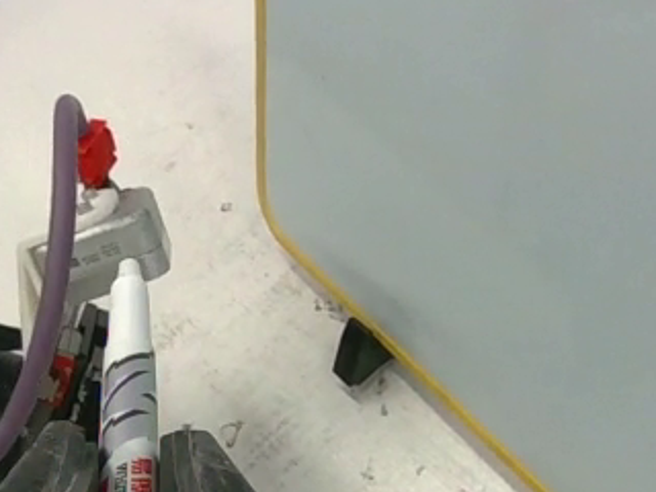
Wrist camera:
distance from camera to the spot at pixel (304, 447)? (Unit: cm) Somewhere near 41.1 cm.
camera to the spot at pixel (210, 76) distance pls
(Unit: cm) Estimated at 58.5 cm.
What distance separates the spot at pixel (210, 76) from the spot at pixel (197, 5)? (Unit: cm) Roughly 7.8 cm in a straight line.
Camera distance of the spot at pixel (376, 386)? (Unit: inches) About 16.5 in.
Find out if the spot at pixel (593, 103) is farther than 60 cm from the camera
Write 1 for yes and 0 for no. 0
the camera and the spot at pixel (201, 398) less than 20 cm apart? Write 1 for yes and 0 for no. 0
